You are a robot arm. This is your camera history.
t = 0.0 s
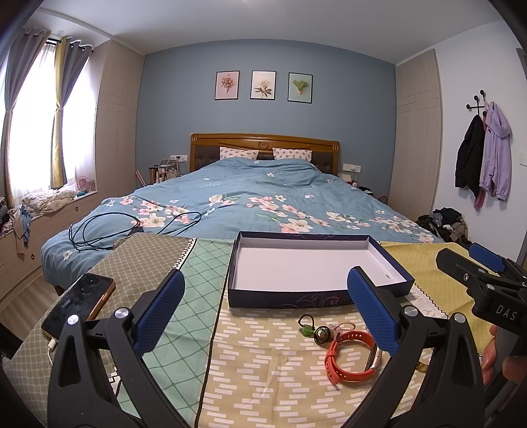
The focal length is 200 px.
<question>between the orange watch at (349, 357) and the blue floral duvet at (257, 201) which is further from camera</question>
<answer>The blue floral duvet, I'd say.</answer>
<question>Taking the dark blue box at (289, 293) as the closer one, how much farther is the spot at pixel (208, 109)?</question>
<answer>Depth difference is 78.6 in.</answer>
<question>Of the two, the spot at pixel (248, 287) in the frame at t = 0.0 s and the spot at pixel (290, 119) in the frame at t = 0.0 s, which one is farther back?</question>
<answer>The more distant is the spot at pixel (290, 119) in the frame at t = 0.0 s.</answer>
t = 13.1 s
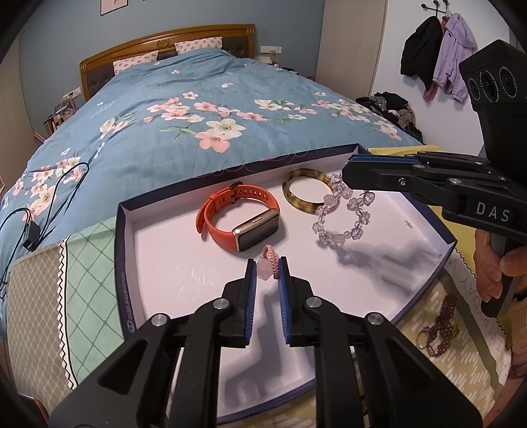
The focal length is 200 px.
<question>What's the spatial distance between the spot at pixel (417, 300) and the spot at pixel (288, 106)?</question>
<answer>Close to 28.9 in.</answer>
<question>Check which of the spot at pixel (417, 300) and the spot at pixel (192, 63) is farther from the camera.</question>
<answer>That would be the spot at pixel (192, 63).</answer>
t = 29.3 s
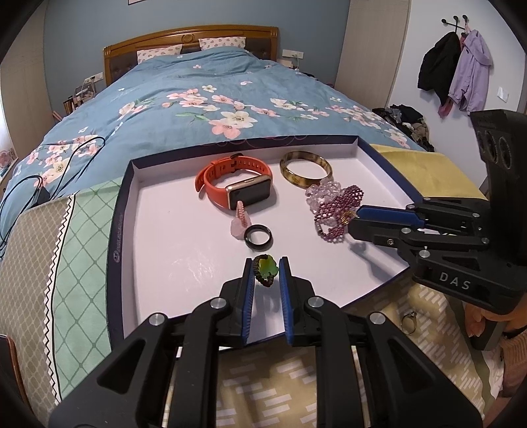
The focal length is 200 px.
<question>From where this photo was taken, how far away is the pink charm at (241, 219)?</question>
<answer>Around 6.3 in.</answer>
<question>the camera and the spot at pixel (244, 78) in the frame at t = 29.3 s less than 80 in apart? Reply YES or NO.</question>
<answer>YES</answer>
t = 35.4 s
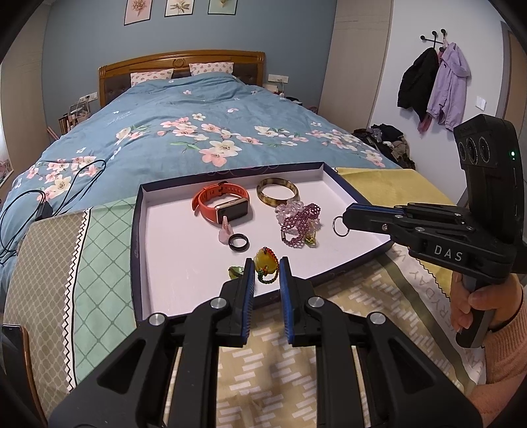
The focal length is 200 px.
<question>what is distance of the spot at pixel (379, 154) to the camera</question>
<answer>Approximately 31.2 in.</answer>
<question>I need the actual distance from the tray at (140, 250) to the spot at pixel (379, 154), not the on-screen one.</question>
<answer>~37.2 in</answer>
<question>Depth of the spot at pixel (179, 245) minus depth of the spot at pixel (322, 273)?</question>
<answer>by 1.5 in</answer>
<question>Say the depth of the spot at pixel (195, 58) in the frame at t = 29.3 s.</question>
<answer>Roughly 49.8 in.</answer>
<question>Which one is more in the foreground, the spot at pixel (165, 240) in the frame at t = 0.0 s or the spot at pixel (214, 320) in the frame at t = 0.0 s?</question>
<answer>The spot at pixel (214, 320) in the frame at t = 0.0 s is in front.</answer>
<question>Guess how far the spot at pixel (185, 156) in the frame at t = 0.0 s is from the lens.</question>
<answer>That's 95.3 in.</answer>
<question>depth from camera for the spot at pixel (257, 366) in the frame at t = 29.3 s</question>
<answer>Around 3.9 in.</answer>
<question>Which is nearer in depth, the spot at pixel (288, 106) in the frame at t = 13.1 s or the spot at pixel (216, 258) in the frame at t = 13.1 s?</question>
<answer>Pretty sure it's the spot at pixel (216, 258) in the frame at t = 13.1 s.</answer>
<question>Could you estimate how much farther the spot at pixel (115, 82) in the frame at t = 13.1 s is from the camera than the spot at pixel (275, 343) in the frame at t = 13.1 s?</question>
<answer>Depth difference is 35.7 in.</answer>
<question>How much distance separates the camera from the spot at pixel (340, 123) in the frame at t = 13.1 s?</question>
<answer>22.7 in, roughly.</answer>
